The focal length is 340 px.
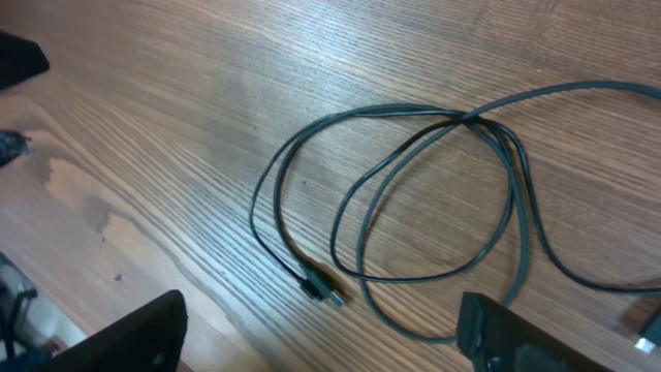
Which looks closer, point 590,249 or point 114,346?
point 114,346

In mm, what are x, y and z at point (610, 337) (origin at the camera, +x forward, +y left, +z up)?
(205, -176, -94)

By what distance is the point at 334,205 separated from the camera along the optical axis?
10.80 inches

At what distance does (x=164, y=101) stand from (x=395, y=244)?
26.9 centimetres

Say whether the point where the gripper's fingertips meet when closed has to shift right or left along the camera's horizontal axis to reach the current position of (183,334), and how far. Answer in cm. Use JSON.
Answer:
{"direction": "left", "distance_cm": 4.0}

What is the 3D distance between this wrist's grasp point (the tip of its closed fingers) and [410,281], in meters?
0.173

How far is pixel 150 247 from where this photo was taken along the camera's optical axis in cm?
36.5

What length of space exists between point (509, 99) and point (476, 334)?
7.16 inches

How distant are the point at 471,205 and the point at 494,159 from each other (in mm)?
34

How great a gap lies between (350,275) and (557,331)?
0.144 metres

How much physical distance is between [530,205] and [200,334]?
0.324 metres

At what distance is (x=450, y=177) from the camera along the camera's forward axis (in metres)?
0.237

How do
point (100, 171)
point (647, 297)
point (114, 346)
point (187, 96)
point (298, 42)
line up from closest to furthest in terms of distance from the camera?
point (114, 346) → point (647, 297) → point (298, 42) → point (187, 96) → point (100, 171)

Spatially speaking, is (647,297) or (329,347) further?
(329,347)

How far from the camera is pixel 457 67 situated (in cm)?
23.1

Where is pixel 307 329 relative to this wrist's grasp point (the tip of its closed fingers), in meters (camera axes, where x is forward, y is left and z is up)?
(0.197, 0.017, -0.091)

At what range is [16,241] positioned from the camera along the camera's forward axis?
0.478 meters

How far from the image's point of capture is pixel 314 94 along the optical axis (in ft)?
0.901

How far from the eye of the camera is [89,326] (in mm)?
421

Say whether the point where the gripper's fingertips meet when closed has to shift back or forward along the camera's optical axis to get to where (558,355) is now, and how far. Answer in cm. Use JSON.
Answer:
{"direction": "back", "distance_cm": 3.5}

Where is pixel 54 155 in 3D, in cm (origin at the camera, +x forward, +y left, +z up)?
(42.7, 35.1, 3.8)

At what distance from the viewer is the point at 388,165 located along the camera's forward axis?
0.834 ft

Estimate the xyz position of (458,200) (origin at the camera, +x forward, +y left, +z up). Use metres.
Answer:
(0.236, -0.092, -0.011)

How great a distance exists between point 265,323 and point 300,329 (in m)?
0.036

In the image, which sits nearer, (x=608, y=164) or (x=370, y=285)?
(x=608, y=164)

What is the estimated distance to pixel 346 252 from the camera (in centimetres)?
27.2

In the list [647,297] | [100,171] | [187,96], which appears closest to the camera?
[647,297]
